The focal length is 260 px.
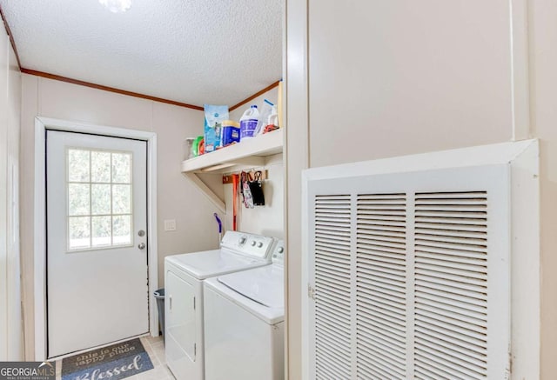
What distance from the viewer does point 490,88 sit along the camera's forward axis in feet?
1.73

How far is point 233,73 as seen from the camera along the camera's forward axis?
2.15 meters

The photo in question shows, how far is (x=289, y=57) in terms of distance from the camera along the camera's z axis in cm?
104

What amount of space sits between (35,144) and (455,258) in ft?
9.19

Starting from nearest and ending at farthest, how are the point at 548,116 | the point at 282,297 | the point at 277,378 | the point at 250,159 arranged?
the point at 548,116 < the point at 277,378 < the point at 282,297 < the point at 250,159

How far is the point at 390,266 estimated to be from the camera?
2.21 feet

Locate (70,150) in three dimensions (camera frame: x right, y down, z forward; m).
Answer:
(-1.80, -0.34, 2.29)

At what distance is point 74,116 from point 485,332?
9.53ft

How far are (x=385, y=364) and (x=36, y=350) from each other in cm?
273

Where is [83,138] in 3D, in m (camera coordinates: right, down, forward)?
(-1.73, -0.46, 2.35)

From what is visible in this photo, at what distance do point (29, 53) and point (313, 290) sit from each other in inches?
95.4

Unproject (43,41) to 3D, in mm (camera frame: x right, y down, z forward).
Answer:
(-1493, -947, 1680)

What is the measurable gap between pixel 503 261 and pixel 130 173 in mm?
2791

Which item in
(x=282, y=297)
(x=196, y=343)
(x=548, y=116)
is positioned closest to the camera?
(x=548, y=116)

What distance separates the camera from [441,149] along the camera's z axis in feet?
1.95

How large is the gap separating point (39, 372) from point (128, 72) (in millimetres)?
2134

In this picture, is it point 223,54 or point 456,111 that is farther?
point 223,54

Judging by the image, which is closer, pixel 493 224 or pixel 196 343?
pixel 493 224

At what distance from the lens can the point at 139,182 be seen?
260 centimetres

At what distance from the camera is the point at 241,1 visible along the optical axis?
1.38 meters

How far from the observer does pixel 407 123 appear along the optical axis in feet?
2.17

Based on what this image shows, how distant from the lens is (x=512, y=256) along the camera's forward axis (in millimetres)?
488

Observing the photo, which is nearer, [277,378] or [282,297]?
[277,378]
